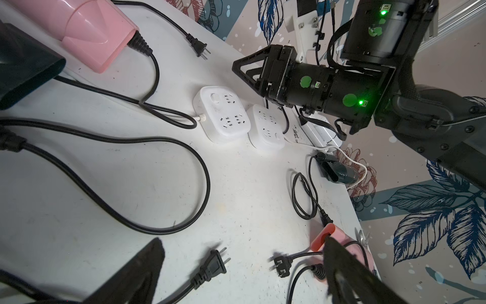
Starting at the gripper's fingertips, how far do you go along each camera axis (x forward, y left, z up) to get to the back pink blow dryer? Answer in centimetres as x, y, z.
(9.1, 16.4, 17.5)

from the fingertips to the black plug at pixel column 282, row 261, what's the x, y, z offset in centimetres? axes are x forward, y left, z up.
(18.6, -6.7, -12.4)

camera frame (x forward, y left, z up): where is the white power strip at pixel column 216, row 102 relative to the fingertip point, in centimetres?
(20.4, 4.4, 12.5)

